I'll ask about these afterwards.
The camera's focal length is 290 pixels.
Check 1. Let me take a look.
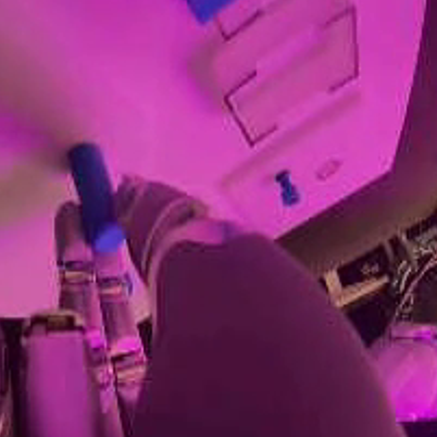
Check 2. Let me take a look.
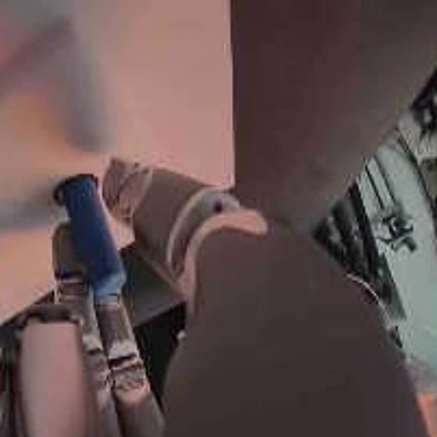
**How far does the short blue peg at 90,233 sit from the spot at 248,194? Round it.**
18 cm

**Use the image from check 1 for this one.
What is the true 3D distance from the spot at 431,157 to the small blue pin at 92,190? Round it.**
41 cm

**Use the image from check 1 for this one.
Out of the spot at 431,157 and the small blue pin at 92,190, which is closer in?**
the small blue pin at 92,190

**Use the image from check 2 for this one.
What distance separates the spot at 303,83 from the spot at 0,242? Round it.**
18 cm

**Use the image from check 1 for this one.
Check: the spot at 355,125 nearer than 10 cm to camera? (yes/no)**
no

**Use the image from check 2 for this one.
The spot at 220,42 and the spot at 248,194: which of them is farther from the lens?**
the spot at 248,194

